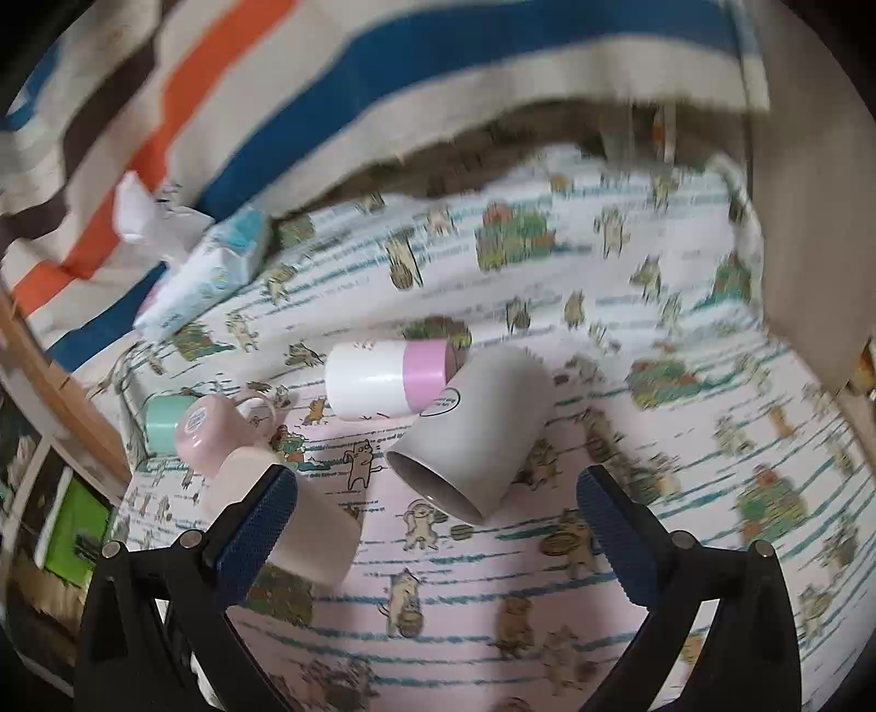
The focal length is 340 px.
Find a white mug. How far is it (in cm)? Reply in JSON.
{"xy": [470, 443], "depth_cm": 19.3}
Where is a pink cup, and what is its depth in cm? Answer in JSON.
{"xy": [211, 429], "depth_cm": 26.2}
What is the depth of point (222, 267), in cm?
28.3
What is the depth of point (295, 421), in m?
0.363
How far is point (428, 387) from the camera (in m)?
0.274
